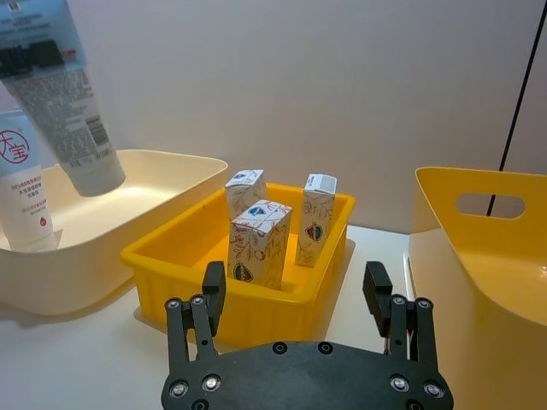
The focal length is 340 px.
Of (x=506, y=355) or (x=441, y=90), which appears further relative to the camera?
(x=441, y=90)

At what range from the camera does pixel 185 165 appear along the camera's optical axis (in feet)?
1.96

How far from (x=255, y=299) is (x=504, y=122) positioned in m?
0.38

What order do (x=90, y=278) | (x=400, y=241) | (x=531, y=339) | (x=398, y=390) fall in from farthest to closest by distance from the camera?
1. (x=400, y=241)
2. (x=90, y=278)
3. (x=531, y=339)
4. (x=398, y=390)

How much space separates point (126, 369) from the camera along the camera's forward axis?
0.889ft

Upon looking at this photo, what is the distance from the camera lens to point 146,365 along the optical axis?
10.86 inches

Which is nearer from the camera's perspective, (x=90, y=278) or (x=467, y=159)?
(x=90, y=278)

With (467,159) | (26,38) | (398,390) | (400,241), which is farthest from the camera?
(400,241)

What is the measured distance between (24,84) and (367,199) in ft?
1.41

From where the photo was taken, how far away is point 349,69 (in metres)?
0.46

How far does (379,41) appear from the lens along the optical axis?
0.43 m

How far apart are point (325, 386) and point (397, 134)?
0.42 metres

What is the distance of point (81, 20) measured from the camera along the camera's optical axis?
580mm

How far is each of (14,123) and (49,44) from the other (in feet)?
0.57

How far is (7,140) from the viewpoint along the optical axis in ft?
1.23

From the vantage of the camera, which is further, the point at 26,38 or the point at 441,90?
the point at 441,90

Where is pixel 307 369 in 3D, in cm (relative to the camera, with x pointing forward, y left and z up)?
(11.2, -1.1, -5.5)

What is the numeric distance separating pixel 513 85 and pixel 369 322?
1.081 ft

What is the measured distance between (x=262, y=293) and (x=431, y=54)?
1.204ft

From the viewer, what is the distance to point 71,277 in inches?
11.97

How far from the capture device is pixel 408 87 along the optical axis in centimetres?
43.8

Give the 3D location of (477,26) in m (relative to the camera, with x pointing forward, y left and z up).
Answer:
(0.390, -0.238, 0.211)

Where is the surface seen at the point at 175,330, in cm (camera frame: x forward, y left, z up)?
(13.6, 4.1, -5.1)
